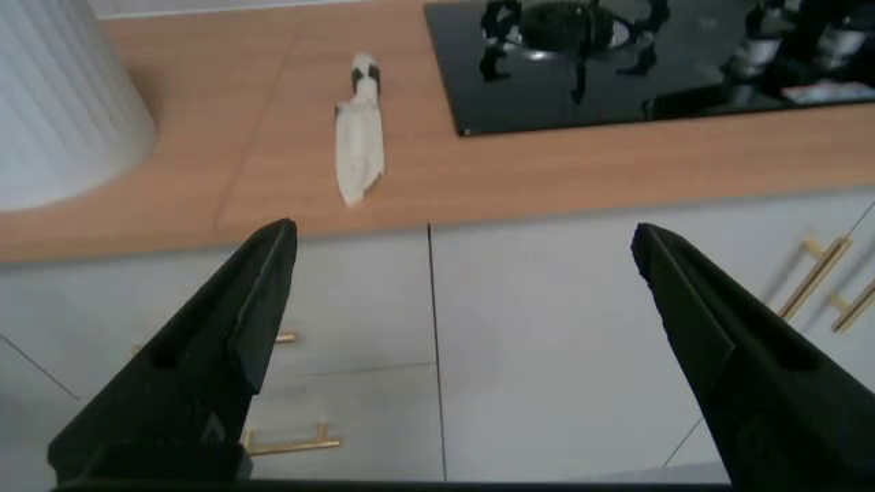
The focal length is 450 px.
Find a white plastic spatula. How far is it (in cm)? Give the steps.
Position in the image: (360, 120)
Edges: (337, 129), (380, 129)
Size in pixels = 380 - 337 = 43 px
Actual size ≈ 4.0 cm
Distance = focal length · actual size / size in pixels = 450 · 4.0 / 43 = 41.9 cm
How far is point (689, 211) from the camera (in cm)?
40.8
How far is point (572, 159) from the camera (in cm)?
38.0
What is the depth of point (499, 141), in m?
0.400
